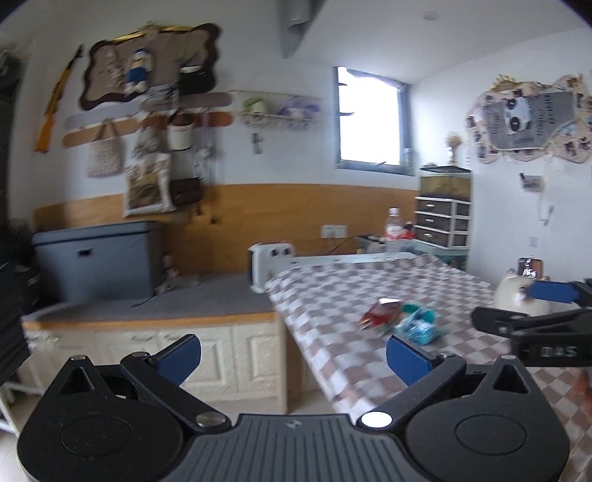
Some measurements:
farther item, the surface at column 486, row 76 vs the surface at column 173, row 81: surface at column 173, row 81
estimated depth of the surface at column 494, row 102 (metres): 1.14
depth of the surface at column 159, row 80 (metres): 1.40
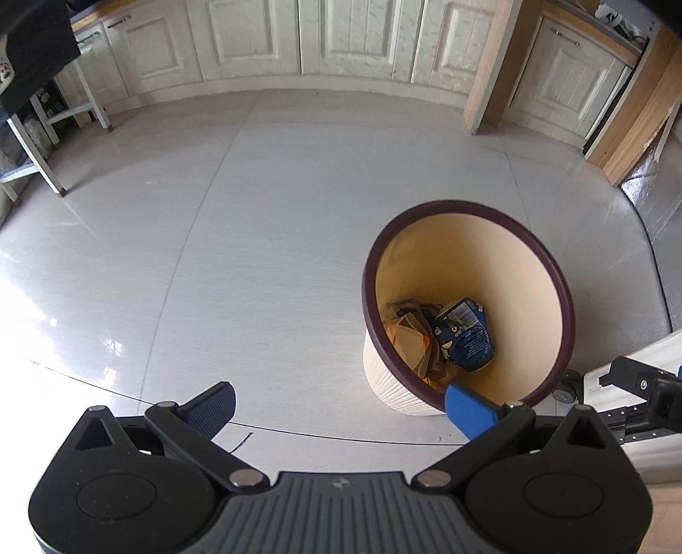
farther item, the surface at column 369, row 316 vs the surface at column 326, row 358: surface at column 326, row 358
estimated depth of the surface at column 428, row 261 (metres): 0.43
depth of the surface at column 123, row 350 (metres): 0.51
